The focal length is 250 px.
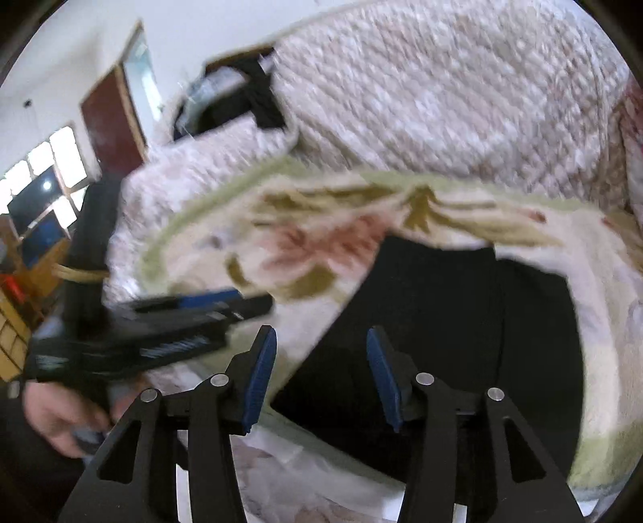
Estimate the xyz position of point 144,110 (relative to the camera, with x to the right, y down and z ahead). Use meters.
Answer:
(-2.001, -1.811, 1.821)

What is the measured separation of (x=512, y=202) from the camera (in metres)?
0.301

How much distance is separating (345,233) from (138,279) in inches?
13.69

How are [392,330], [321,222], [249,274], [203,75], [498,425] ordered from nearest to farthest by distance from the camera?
[498,425], [392,330], [249,274], [321,222], [203,75]

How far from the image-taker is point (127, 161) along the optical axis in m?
1.999

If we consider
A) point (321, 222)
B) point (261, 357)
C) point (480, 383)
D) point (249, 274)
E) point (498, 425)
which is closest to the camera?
point (498, 425)

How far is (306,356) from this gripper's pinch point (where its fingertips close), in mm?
60

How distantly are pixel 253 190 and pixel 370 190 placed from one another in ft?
0.804

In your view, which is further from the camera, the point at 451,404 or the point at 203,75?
the point at 203,75

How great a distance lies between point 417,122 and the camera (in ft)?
1.379

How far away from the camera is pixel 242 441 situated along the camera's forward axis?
0.460 feet

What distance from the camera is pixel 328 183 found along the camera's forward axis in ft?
1.445

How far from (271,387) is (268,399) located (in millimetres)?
10

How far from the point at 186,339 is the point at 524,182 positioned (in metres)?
0.566

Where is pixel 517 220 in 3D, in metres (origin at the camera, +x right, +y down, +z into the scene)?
(0.266, -0.066, 0.250)

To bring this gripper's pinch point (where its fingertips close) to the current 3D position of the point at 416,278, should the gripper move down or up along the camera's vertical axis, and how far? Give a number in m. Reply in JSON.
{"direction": "up", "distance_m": 0.029}

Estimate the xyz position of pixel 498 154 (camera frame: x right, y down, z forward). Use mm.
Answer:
(339, -219, 342)

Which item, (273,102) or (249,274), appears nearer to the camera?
(249,274)

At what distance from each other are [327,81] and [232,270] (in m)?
0.517

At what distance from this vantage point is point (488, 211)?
286mm

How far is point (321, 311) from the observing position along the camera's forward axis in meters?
0.224

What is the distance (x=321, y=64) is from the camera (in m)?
0.472

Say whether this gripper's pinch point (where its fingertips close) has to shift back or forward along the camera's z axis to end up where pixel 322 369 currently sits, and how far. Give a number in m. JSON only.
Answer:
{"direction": "forward", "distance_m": 0.037}

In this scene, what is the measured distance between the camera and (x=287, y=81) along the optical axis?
538 mm

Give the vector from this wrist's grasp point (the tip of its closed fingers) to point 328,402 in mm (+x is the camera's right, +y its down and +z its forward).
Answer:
(4, 51, 16)

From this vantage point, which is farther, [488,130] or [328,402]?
[488,130]

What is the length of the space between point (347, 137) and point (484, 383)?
0.553 meters
